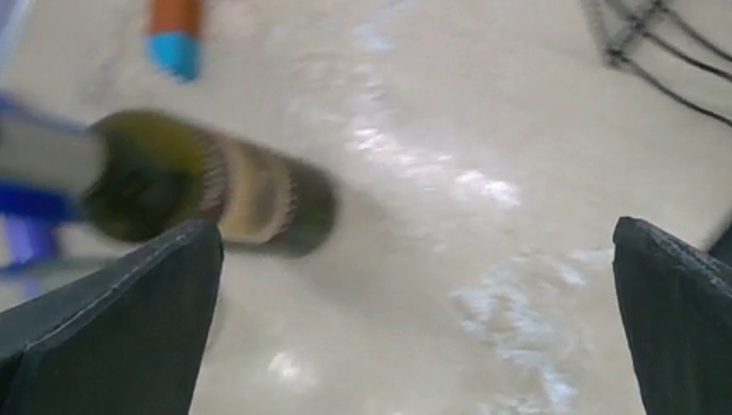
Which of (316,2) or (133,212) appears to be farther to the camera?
(316,2)

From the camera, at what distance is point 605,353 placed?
1.527 feet

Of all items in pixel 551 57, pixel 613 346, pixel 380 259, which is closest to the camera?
pixel 613 346

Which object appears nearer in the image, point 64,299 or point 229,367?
point 64,299

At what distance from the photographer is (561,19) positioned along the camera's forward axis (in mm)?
497

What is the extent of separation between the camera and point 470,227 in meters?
0.508

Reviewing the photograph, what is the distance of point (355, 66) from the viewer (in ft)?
1.826

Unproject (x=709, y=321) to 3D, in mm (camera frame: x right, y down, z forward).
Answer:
(49, 16, 103)

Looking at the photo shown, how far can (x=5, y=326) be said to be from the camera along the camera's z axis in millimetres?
93

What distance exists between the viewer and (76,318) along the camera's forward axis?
0.094 metres

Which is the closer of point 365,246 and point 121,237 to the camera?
point 121,237

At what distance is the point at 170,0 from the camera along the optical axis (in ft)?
1.937

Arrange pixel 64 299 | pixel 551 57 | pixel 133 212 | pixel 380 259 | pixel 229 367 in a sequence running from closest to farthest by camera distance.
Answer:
pixel 64 299, pixel 133 212, pixel 551 57, pixel 380 259, pixel 229 367

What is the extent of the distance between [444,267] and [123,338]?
1.377 feet

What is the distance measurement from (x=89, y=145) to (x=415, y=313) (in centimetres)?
25.7

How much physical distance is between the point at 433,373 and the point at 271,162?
0.602 feet

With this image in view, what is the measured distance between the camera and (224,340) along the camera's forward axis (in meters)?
0.575

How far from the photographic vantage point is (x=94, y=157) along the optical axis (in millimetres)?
349

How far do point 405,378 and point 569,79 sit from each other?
23.6 centimetres

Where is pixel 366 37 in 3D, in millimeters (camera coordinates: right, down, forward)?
(1, -131, 555)

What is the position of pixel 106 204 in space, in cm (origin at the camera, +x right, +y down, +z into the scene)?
(-12.5, -0.2, 36.3)

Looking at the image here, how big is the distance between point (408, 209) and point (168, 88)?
0.242m

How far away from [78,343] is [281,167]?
1.257 ft
